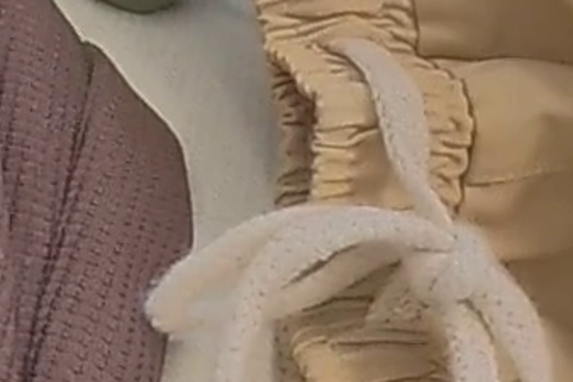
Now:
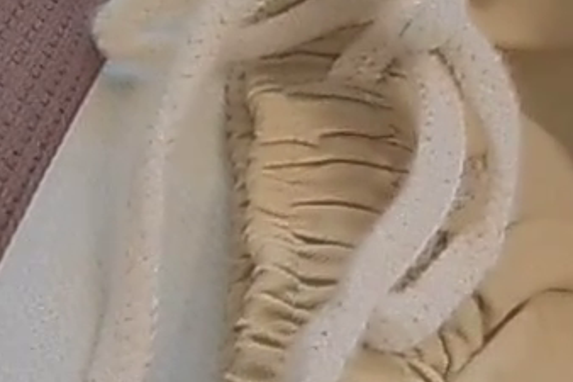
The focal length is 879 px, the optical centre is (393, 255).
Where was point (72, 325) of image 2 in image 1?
out of view
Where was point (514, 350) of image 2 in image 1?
out of view
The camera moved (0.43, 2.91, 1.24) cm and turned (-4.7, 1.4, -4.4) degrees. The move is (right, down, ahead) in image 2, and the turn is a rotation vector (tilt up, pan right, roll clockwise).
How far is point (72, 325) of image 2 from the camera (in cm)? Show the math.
Match in image 1: out of view, so can't triangulate
Depth by eye ≈ 10.9 cm
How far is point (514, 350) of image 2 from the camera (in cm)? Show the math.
Match in image 1: out of view, so can't triangulate
Depth by eye ≈ 12.9 cm
